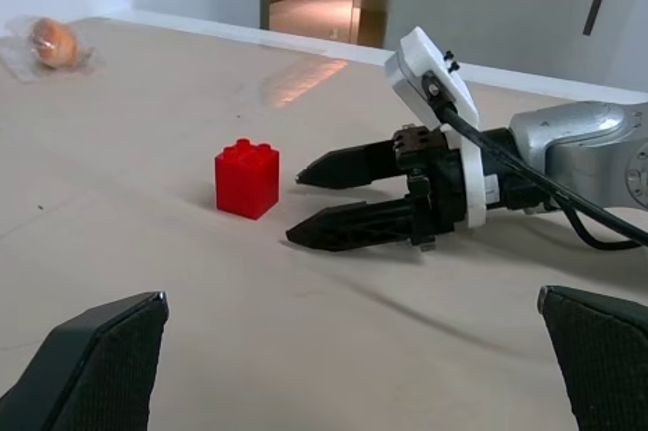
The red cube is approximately 3.9 cm in width.
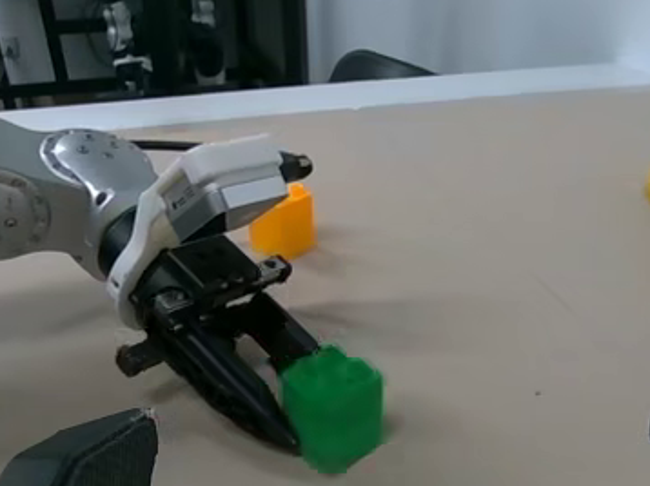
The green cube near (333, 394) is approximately 4.1 cm in width.
